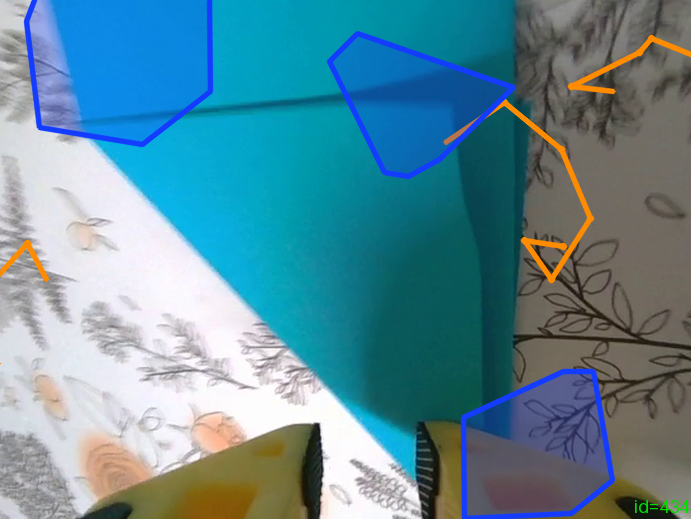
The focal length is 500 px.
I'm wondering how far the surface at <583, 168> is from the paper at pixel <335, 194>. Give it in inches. ~1.7 inches.
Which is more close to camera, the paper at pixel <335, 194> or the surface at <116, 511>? The surface at <116, 511>.
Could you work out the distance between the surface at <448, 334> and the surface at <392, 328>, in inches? ~0.4 inches.
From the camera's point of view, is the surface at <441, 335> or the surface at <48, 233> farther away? The surface at <48, 233>.
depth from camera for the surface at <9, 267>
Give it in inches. ~6.1 inches.
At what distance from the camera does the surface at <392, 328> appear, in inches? ~3.8 inches.
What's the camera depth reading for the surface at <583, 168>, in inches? ~2.9 inches.
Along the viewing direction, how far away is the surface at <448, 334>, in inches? ~3.6 inches.
